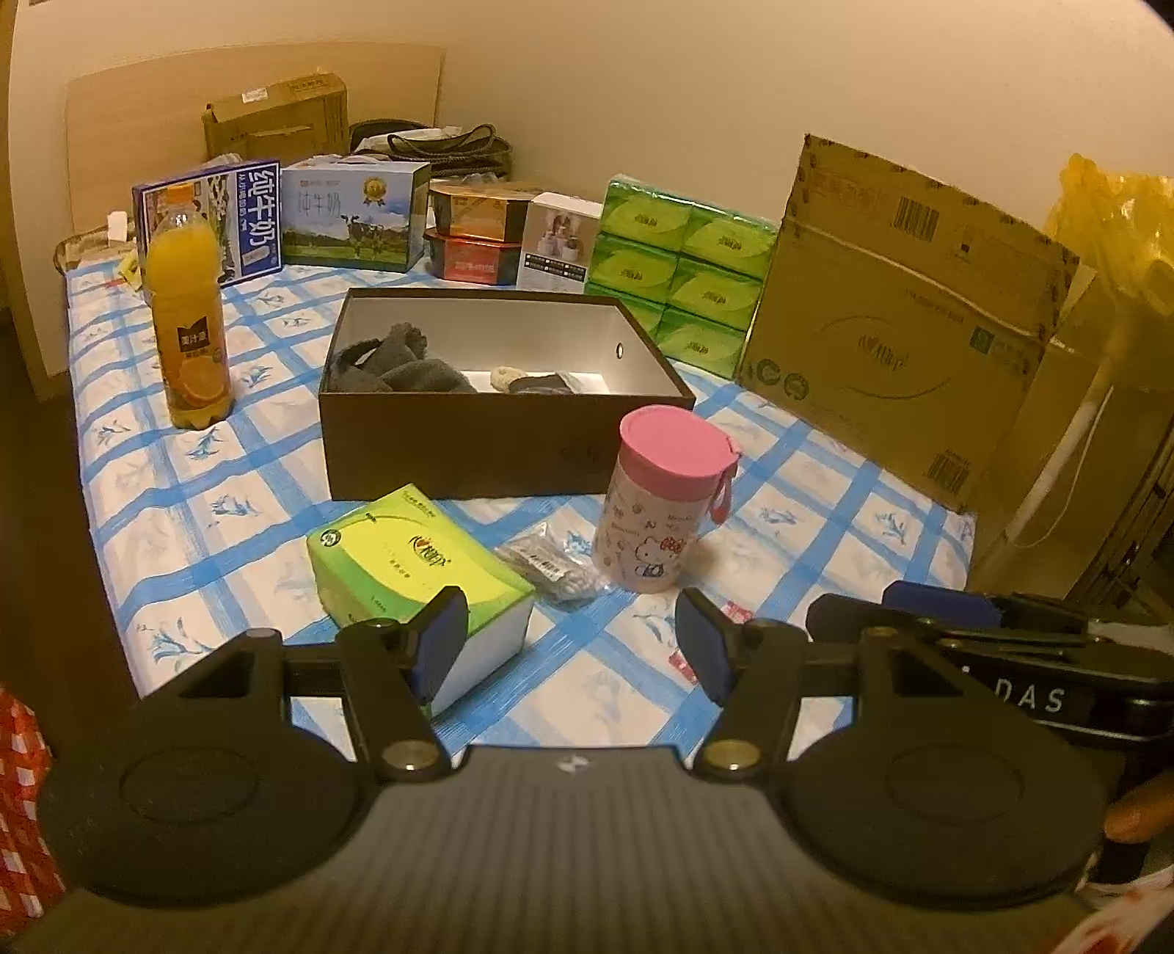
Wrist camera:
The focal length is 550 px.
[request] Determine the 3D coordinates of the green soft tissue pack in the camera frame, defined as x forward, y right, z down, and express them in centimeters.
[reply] [34.1, -9.8, 6.5]
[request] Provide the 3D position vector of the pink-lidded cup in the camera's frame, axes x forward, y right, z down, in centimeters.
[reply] [40.6, 6.8, 2.6]
